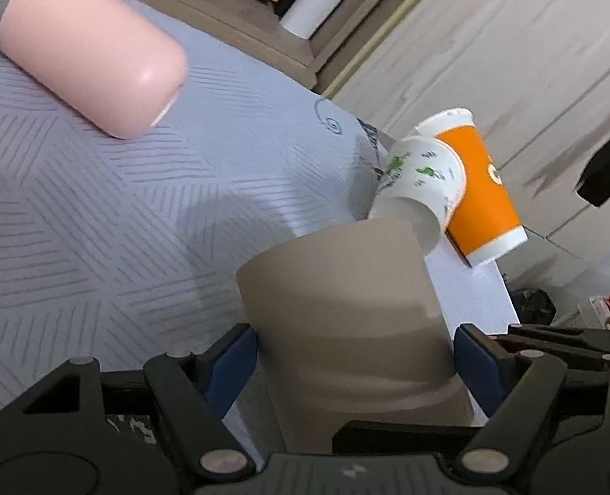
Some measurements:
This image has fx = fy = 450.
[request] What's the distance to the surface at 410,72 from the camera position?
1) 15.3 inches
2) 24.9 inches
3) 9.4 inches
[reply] 2) 24.9 inches
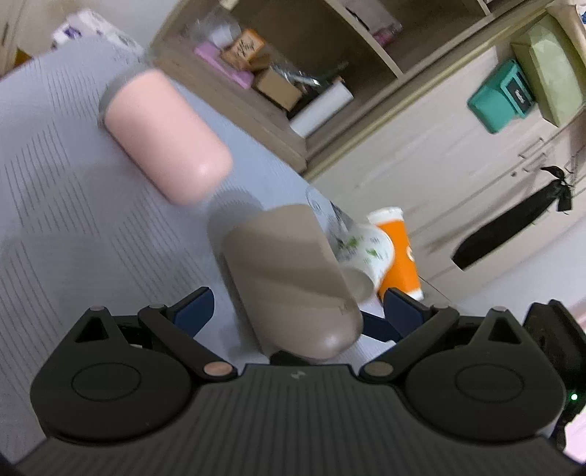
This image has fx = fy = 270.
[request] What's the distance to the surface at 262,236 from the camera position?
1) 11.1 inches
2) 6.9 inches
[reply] 2) 6.9 inches
